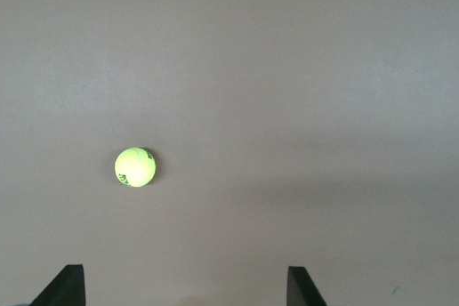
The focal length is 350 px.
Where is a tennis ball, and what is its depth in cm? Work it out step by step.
Pixel: (134, 163)
Endpoints: (115, 167), (155, 167)
Span in the image = 155 − 115 = 40 px
Real span ≈ 6.8 cm
Distance from the camera = focal length × real span ÷ span in the image = 350 × 6.8 ÷ 40 = 59.5 cm
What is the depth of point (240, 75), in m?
0.61
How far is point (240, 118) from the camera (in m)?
0.62
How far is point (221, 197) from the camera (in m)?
0.64
